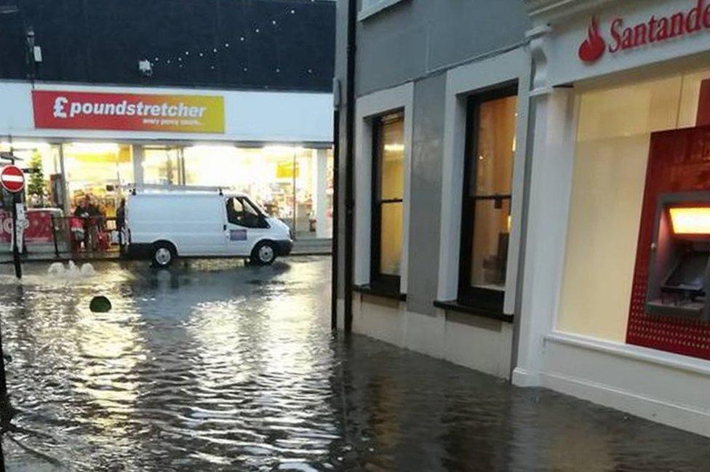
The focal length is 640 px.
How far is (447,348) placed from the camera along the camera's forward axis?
23.9ft

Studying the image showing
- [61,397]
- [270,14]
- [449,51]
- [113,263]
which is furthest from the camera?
[270,14]

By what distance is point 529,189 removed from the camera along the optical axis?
19.8 ft

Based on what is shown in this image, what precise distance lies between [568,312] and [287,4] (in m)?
19.4

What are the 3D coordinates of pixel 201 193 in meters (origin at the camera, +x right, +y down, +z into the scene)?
(-4.35, -1.20, 18.19)

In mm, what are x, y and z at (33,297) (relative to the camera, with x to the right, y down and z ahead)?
(-6243, 1185, 12430)

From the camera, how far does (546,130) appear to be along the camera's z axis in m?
5.82

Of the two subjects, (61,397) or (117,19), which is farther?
(117,19)

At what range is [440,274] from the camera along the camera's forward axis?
7293 millimetres

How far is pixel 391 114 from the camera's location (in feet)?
27.7

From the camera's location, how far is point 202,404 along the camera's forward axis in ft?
18.9

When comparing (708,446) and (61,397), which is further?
(61,397)

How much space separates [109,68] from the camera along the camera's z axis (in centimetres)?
2145

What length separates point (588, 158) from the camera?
5.85m

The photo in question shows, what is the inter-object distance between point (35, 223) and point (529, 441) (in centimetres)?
1939

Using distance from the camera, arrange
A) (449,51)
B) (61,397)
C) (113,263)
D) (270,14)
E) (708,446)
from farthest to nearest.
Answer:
(270,14)
(113,263)
(449,51)
(61,397)
(708,446)

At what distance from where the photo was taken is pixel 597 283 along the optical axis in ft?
19.3

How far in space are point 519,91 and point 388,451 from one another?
3.60 meters

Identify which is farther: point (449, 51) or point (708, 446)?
point (449, 51)

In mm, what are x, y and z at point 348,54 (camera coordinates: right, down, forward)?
(-95, -2512, 8852)

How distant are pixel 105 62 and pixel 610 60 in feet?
64.5

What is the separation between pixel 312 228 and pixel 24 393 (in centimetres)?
1830

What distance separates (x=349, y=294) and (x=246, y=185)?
49.6 ft
